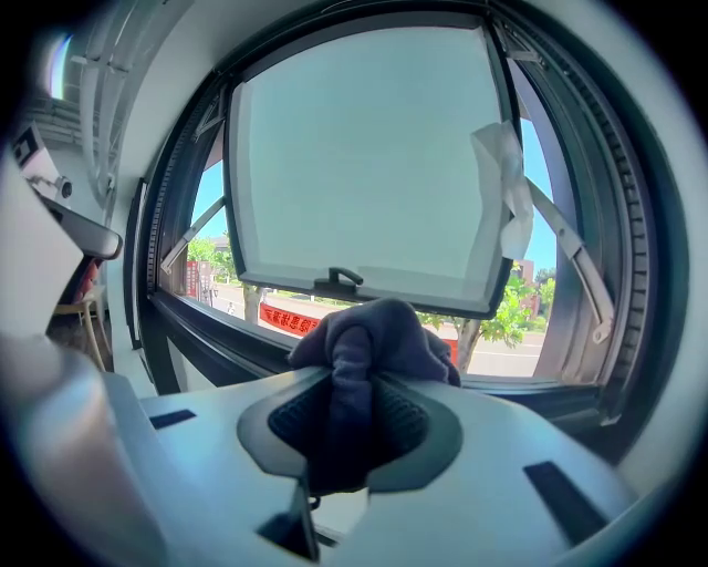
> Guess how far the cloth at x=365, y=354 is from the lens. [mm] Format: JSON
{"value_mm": 96}
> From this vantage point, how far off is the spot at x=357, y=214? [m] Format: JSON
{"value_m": 0.378}
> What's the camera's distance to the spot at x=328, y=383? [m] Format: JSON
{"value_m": 0.089}
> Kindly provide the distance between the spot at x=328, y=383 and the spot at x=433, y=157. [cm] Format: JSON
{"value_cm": 41.7}
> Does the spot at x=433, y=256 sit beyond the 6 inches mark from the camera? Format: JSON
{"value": true}
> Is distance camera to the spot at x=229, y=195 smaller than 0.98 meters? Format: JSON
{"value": true}
